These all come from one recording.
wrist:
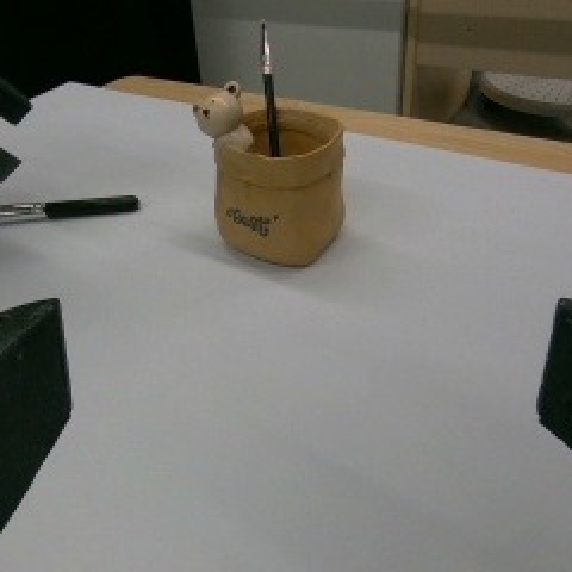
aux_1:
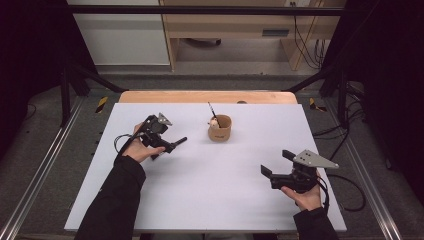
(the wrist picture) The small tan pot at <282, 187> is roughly 3 inches across.
